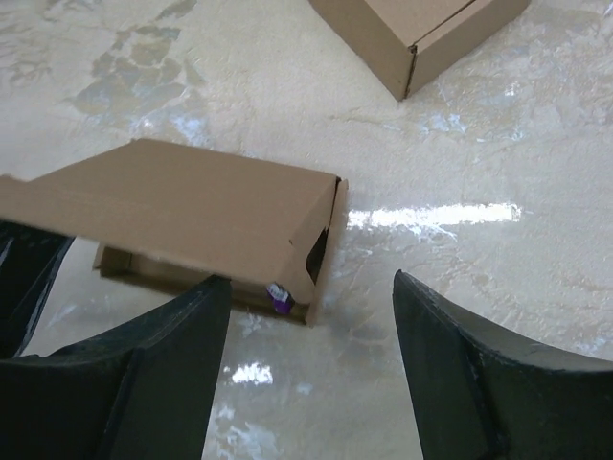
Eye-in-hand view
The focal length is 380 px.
how far to the box at [177, 215] from the fingertips
a: 11.0 cm
b: 5.7 cm
b
